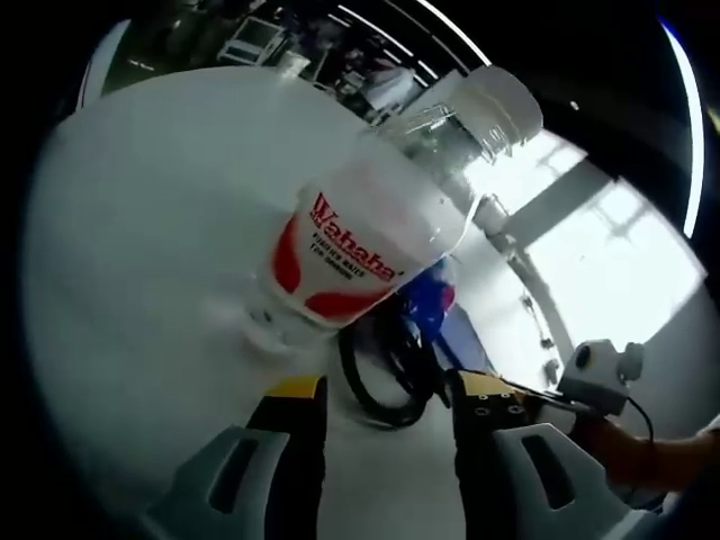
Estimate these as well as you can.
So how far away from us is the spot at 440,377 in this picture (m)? 0.210
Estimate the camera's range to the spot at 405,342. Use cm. 21.0
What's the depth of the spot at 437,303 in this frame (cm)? 24.7
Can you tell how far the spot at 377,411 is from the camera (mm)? 146
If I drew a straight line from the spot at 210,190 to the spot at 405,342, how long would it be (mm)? 222
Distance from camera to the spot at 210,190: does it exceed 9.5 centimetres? Yes.
